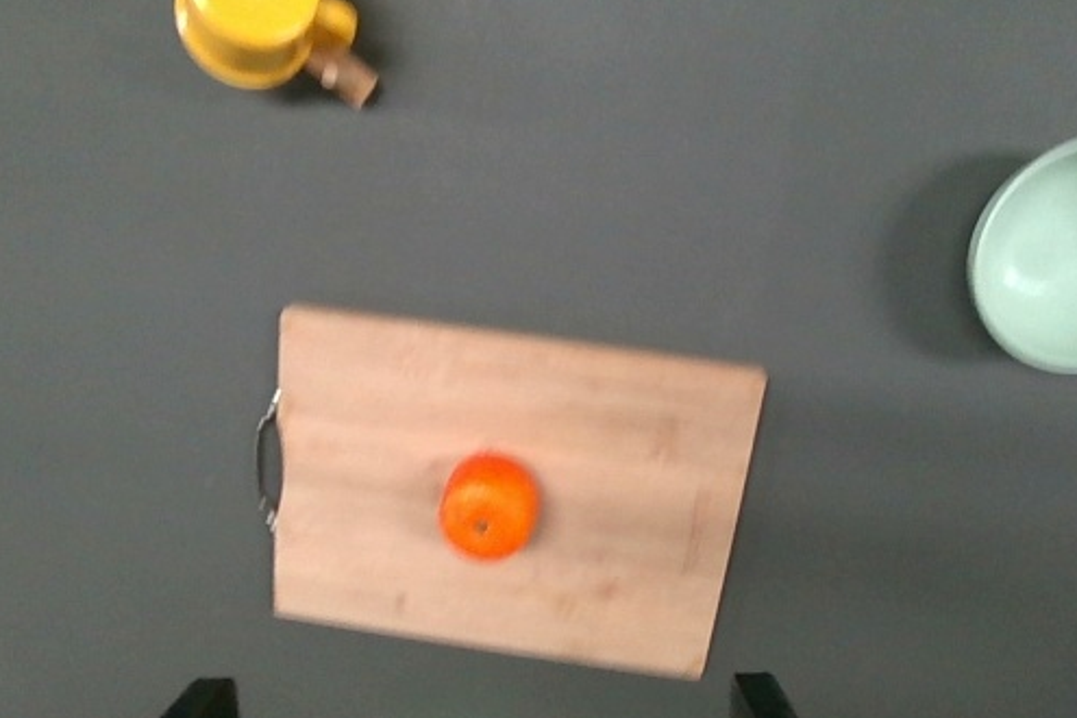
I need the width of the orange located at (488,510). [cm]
approx. 6.4 cm
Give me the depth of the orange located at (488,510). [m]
approx. 0.543 m
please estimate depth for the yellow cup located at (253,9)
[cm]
approx. 42.7 cm
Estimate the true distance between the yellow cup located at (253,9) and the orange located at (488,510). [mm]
approx. 313 mm
